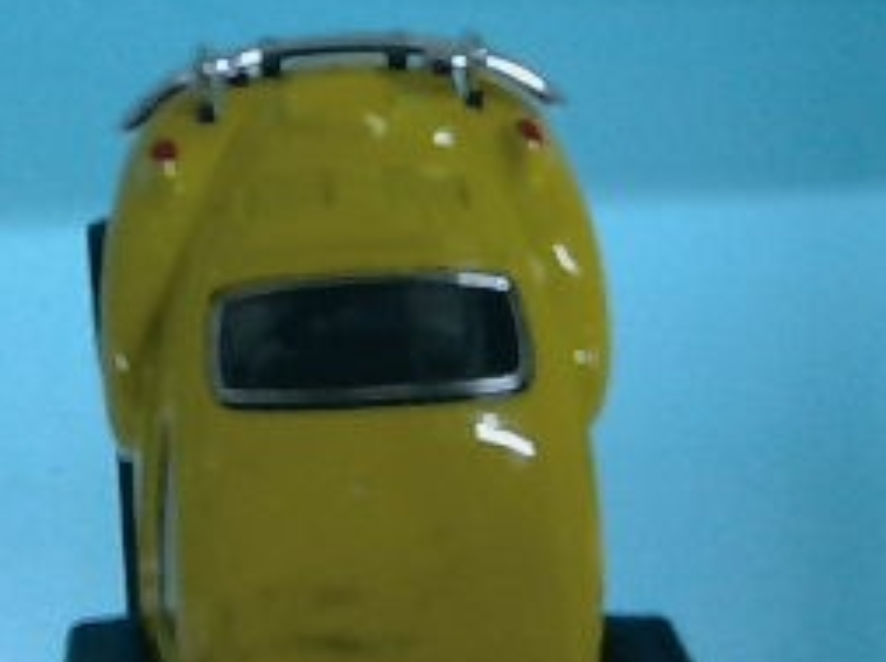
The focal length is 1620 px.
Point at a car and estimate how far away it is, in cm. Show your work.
Pixel: (344, 478)
Opposite edges: (131, 516), (600, 496)
Size in pixels = √((600 - 131)² + (516 - 496)²) = 469 px
Actual size ≈ 4.0 cm
Depth = focal length · actual size / size in pixels = 1620 · 4.0 / 469 = 13.8 cm
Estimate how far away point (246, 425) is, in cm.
13.0
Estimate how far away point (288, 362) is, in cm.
13.1
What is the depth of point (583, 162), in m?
0.28
